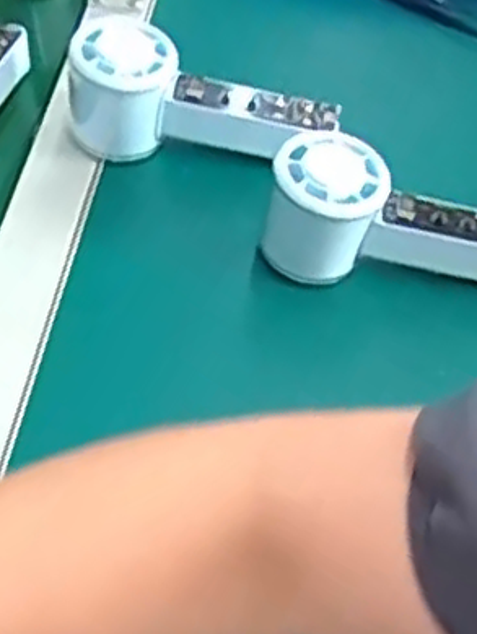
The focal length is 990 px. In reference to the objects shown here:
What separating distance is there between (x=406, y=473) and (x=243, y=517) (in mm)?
50

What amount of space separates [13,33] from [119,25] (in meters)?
0.090

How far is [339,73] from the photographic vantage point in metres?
0.711

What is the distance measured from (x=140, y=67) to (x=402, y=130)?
24.7 cm

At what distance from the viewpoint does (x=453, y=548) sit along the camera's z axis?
0.242 meters

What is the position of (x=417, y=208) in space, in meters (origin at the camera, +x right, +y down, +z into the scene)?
(0.091, -0.054, 0.504)

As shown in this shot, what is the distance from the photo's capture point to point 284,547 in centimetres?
27.8

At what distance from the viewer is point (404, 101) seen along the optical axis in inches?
27.79

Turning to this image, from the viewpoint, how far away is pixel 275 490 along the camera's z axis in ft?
0.906

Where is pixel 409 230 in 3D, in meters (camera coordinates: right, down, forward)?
(0.086, -0.043, 0.500)

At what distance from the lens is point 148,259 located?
618 millimetres

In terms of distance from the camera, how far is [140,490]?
11.26 inches

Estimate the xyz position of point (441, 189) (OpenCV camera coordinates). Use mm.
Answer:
(150, -93, 738)

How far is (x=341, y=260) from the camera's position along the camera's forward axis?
509 millimetres

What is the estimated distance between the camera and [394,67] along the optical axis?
69.4cm

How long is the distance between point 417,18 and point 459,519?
50.4 cm

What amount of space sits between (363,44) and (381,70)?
22mm

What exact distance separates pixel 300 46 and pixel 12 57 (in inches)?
8.40
